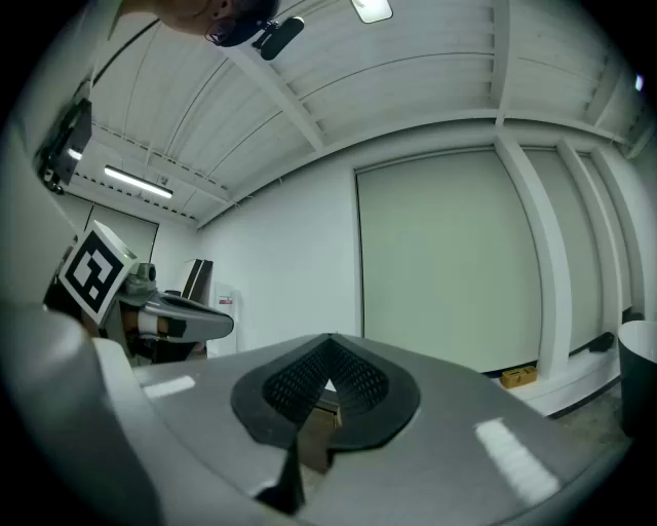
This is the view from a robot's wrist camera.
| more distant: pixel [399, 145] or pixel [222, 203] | Pixel [222, 203] |
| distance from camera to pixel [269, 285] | 1.57 m |
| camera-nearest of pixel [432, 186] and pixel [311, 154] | Pixel [432, 186] |
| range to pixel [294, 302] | 1.37 m |
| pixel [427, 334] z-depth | 0.96 m |
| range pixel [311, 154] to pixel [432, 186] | 1.25 m |
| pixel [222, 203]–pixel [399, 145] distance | 2.87 m |
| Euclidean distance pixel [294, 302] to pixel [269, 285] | 0.39 m |
